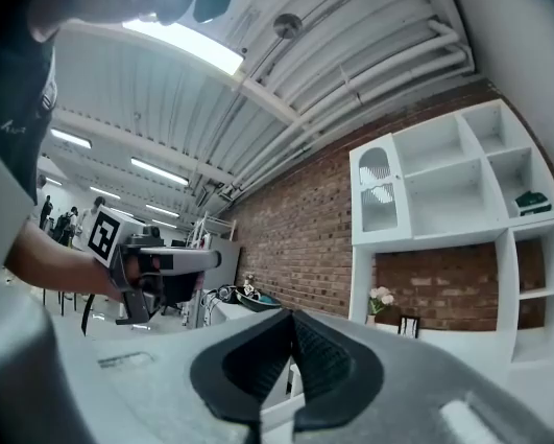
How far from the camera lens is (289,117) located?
1689 mm

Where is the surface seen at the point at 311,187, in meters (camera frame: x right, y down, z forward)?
(0.389, -0.396, 1.758)

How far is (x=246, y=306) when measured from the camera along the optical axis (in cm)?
131.3

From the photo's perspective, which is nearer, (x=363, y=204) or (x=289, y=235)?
(x=363, y=204)

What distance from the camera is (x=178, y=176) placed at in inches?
115.94

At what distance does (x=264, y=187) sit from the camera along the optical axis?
2.808m

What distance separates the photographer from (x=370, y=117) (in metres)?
1.275

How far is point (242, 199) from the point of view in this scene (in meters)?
3.575

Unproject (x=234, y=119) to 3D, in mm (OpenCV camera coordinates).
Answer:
(-624, -1445, 2023)

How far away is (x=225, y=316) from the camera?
105.2 centimetres

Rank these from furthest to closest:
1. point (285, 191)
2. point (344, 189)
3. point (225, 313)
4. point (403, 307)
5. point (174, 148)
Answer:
point (174, 148), point (285, 191), point (344, 189), point (225, 313), point (403, 307)

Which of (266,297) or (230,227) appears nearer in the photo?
(266,297)

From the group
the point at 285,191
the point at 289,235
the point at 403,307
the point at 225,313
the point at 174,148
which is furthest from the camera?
the point at 174,148

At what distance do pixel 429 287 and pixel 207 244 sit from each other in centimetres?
262.6

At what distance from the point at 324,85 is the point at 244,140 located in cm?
144.9

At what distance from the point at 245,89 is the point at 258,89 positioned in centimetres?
14.5

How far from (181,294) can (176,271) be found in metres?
0.053

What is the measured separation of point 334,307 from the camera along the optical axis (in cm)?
106.9

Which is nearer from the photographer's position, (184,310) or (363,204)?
(363,204)

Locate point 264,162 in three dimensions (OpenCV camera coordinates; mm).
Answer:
(-198, -904, 2342)

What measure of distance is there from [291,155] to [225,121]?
3.588 ft

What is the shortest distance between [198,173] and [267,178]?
73.35 inches

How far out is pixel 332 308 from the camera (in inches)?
42.45
